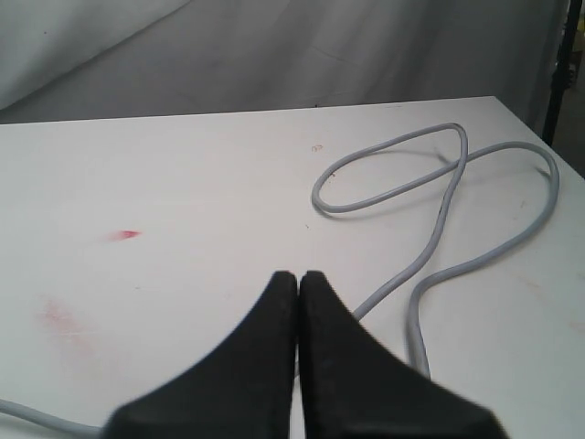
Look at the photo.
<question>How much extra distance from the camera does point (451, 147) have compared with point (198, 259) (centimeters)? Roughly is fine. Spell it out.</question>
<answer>Fifteen centimetres.</answer>
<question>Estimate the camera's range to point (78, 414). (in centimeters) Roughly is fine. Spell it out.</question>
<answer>Twenty-nine centimetres.</answer>
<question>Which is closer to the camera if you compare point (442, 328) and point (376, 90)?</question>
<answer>Point (442, 328).</answer>
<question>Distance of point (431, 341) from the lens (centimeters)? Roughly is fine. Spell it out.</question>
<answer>Thirty-two centimetres.</answer>
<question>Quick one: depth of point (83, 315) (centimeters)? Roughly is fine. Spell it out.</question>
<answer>Thirty-five centimetres.</answer>
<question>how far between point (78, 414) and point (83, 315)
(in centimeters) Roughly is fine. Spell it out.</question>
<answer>Nine centimetres.</answer>
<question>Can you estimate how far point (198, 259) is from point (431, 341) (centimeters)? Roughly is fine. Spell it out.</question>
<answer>Twenty-one centimetres.</answer>
